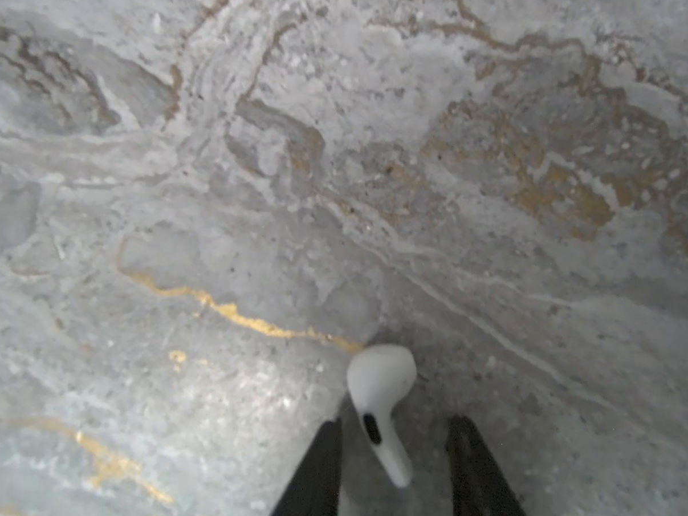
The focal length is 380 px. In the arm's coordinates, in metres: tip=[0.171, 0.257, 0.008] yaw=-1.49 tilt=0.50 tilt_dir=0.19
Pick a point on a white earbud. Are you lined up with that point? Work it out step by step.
White earbud: pixel (380, 378)
Where the gripper would land: (391, 442)
Offset right in the image ≈ -0.003 m
Offset up in the image ≈ 0.015 m
Image right, in the arm's axes = (cos(yaw), sin(yaw)) = (cos(-1.49), sin(-1.49)) = (0.081, -0.997)
Image up, in the arm's axes = (-sin(yaw), cos(yaw)) = (0.997, 0.081)
Move = offset right × image right + offset up × image up = -0.003 × (0.081, -0.997) + 0.015 × (0.997, 0.081) = (0.015, 0.004) m
Target = tip + move = (0.171, 0.257) + (0.015, 0.004) = (0.186, 0.261) m
Length of the move = √(0.015² + 0.004²) = 0.016 m
Lined up (within 0.02 m)? 0.016 < 0.02, so yes
